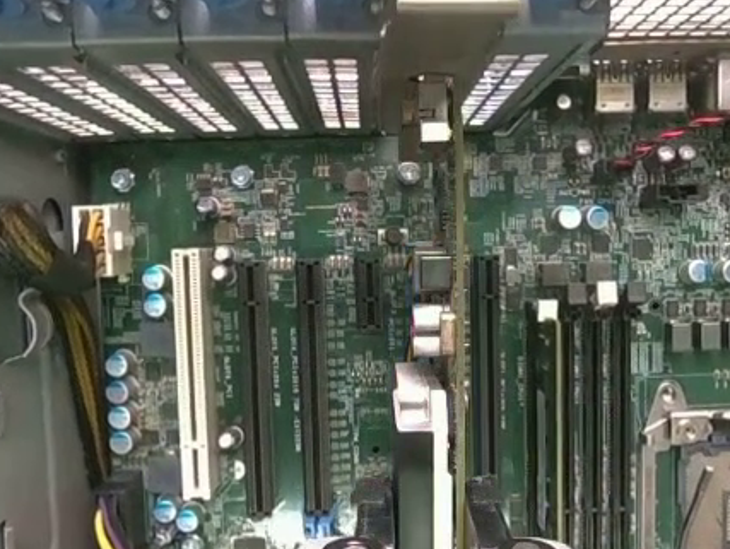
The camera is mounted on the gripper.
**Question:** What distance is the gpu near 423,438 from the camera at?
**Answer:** 13.1 cm from the camera.

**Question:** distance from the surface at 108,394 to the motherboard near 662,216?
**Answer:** About 20.3 cm, straight-line.

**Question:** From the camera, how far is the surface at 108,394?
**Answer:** Around 23.1 cm.

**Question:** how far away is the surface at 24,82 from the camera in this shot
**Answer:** The depth is 15.6 cm.

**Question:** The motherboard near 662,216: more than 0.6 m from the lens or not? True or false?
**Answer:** False.

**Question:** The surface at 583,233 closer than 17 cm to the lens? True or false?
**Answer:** False.

